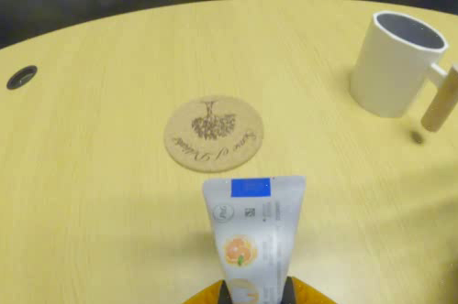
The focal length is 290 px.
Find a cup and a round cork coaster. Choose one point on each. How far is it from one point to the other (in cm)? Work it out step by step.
Cup: pixel (405, 47), depth: about 23.1 cm
Round cork coaster: pixel (213, 136), depth: about 29.1 cm
Gap across the image: about 20.6 cm
Depth gap = 29.1 - 23.1 = 6.0 cm
Total distance = sqrt(gap across the image^2 + depth gap^2) = sqrt(20.6^2 + 6.0^2) = 21.5 cm
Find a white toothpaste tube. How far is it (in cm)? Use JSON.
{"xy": [253, 205], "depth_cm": 11.9}
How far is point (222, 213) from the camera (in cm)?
11.9
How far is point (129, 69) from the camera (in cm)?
36.2
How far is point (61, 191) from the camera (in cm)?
25.1
